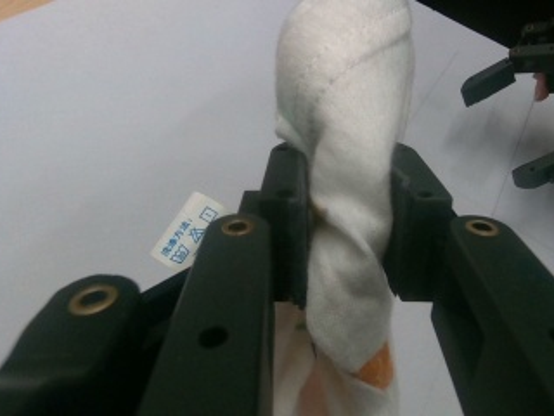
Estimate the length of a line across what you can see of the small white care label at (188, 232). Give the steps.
Actual size ≈ 4.8 cm
Opposite edges: (166, 264), (212, 199)
Size in the image = √((212 − 166)² + (264 − 199)²) = 80 px
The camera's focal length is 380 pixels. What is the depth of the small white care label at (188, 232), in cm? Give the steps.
Depth = focal length × actual size ÷ size in the image = 380 × 4.8 ÷ 80 = 22.8 cm
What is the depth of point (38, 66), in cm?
27.0
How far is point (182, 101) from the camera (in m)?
0.28
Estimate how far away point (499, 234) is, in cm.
7.6
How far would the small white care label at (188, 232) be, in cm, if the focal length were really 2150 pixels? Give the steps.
Depth = focal length × actual size ÷ size in the image = 2150 × 4.8 ÷ 80 = 129.0 cm
